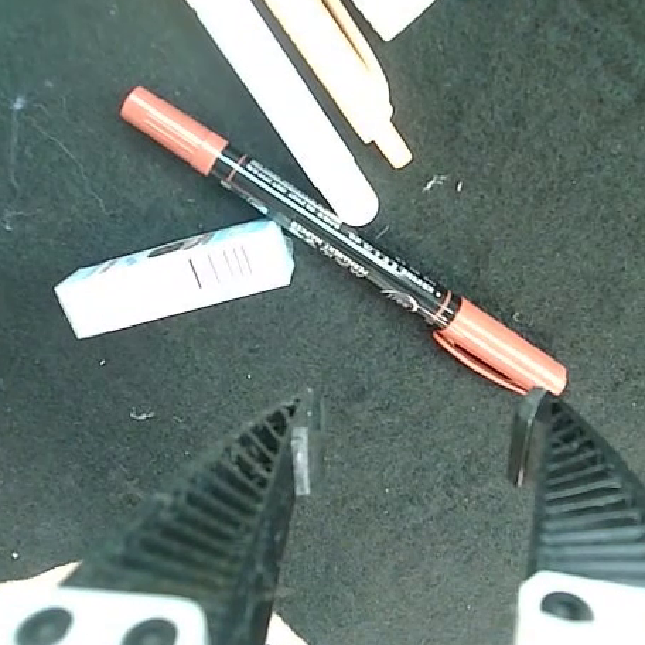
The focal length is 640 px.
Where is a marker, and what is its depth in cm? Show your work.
Pixel: (471, 334)
Endpoints: (125, 99), (556, 394)
Apparent size = √((556 - 125)² + (394 - 99)²) = 522 px
Actual size ≈ 15.1 cm
Depth = focal length × actual size / apparent size = 640 × 15.1 / 522 = 18.5 cm
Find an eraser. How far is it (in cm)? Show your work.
Pixel: (245, 259)
Endpoints: (62, 307), (292, 247)
Apparent size = √((292 - 62)² + (307 - 247)²) = 238 px
Actual size ≈ 6.8 cm
Depth = focal length × actual size / apparent size = 640 × 6.8 / 238 = 18.3 cm
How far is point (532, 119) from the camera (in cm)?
17.8
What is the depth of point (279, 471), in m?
0.113
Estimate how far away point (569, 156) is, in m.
0.182
